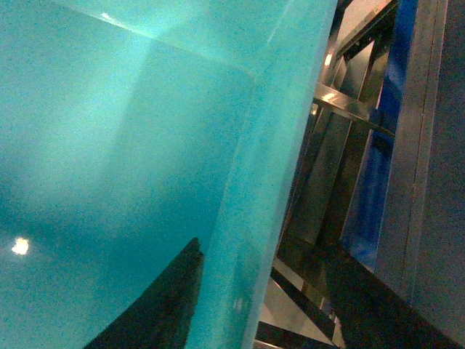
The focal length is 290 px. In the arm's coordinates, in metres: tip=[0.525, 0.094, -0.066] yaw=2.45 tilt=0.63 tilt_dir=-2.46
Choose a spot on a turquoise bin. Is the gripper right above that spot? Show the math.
Turquoise bin: pixel (154, 114)
Where the gripper would land: (264, 245)
Offset right in the picture ≈ -0.052 m
Offset up in the picture ≈ 0.067 m
Picture right, in the arm's axes = (cos(yaw), sin(yaw)) = (cos(2.45), sin(2.45)) = (-0.770, 0.638)
Picture up, in the arm's axes = (-sin(yaw), cos(yaw)) = (-0.638, -0.770)
Move = offset right · picture right + offset up · picture up = -0.052 · (-0.770, 0.638) + 0.067 · (-0.638, -0.770) = (-0.003, -0.085) m
Goal = tip + move = (0.525, 0.094) + (-0.003, -0.085) = (0.522, 0.009) m
Distance to move = √((-0.003)² + (-0.085)²) = 0.085 m
Lined up (within 0.02 m)? 0.085 ≥ 0.02, so no
